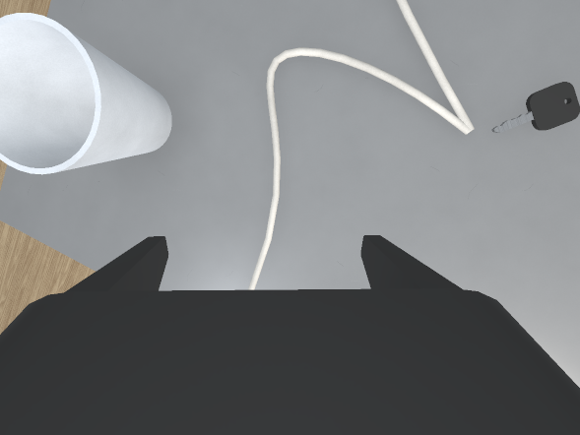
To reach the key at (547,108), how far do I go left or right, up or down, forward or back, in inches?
right 7.2 inches, up 1.8 inches, forward 3.4 inches
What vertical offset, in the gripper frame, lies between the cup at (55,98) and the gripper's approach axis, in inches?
up 2.0 inches
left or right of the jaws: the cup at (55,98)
left
